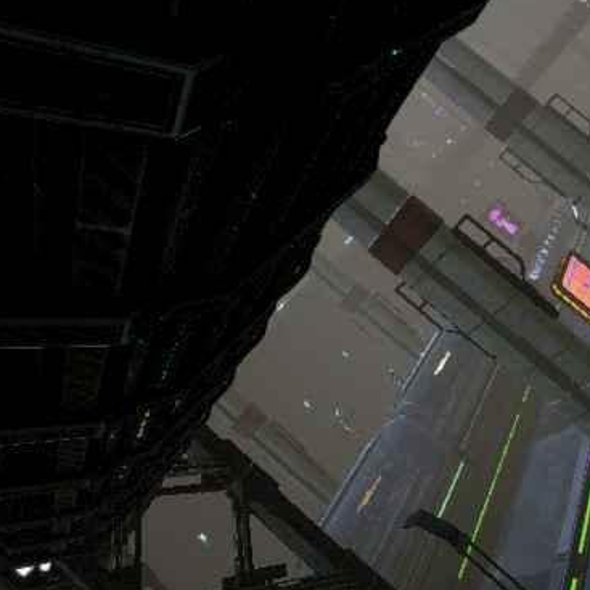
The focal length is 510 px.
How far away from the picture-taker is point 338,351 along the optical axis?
4503 cm

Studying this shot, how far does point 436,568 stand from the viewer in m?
19.8

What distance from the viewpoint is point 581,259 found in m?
17.3

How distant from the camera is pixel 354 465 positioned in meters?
22.0

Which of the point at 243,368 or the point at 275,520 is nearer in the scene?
the point at 275,520

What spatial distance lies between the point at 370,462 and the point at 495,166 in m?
49.3

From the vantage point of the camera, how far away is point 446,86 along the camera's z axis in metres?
20.8

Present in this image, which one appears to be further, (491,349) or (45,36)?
(491,349)

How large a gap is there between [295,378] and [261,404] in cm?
368

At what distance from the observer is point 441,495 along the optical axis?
21316 mm

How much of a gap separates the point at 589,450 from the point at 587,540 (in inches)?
128

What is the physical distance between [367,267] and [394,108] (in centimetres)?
4829

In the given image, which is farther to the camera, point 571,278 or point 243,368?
point 243,368

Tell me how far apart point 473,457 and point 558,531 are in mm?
5156

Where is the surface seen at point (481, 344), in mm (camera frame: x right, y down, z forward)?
(5213, 1335, 13861)

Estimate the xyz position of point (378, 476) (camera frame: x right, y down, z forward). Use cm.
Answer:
(349, 714, 2104)

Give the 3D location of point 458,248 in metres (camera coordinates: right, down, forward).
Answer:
(4.23, -1.22, 12.63)

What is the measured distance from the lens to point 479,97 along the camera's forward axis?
2006 cm

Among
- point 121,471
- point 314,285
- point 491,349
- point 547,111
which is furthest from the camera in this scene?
point 314,285

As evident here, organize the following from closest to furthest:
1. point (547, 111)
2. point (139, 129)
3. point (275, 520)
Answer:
point (139, 129) < point (275, 520) < point (547, 111)

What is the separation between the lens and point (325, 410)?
136 feet

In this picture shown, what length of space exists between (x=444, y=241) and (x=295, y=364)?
31.0 m

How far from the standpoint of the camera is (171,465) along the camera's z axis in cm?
868
